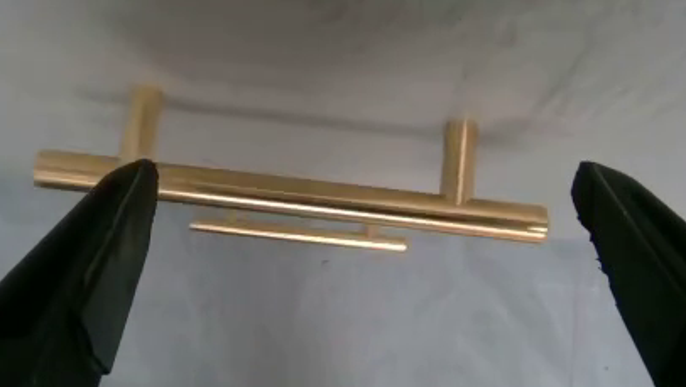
Q: So how far away from us is the point at <543, 367> in this picture in centimeters? Don't use digits.
A: sixty-one centimetres
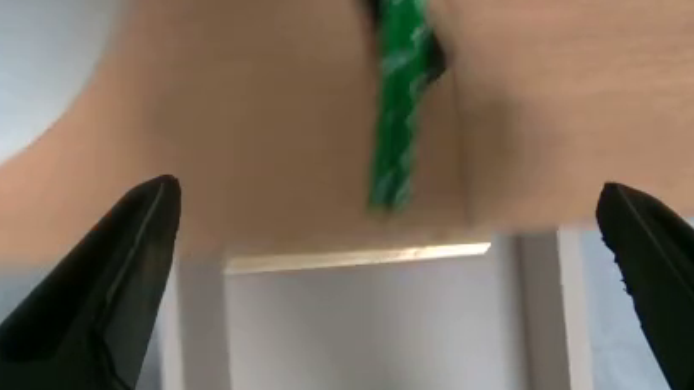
Q: So how far away from us is the point at <80, 202> in this picture in centimeters? Don't use digits.
A: twenty-one centimetres
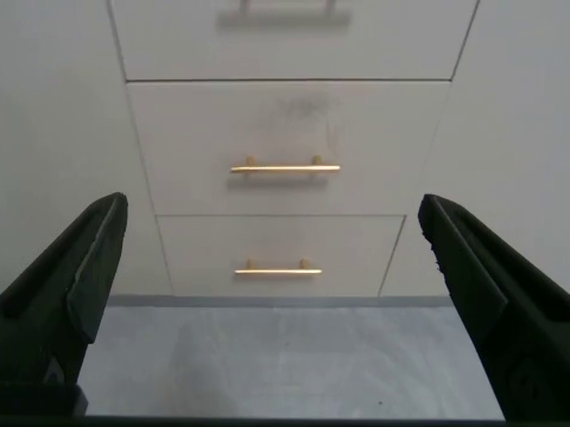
Q: So how far away from us is the point at <112, 339> in this picture in centimeters? Don't use digits.
A: seventy-seven centimetres
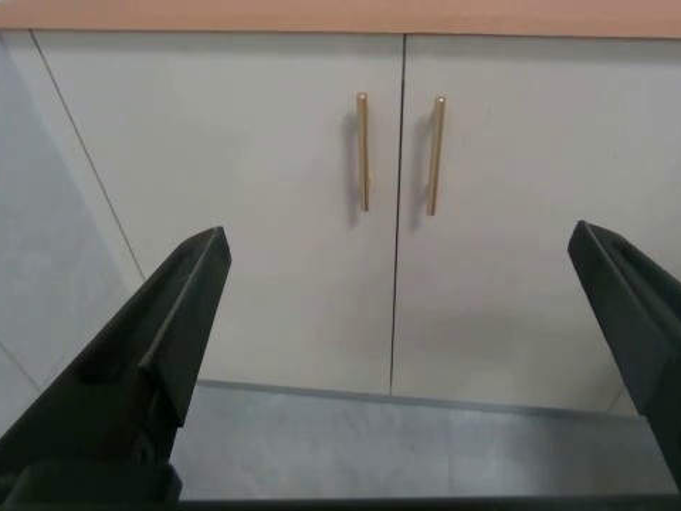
Q: So how far away from us is the point at <619, 144> in this picture in centimeters? Don't use digits.
A: forty-nine centimetres
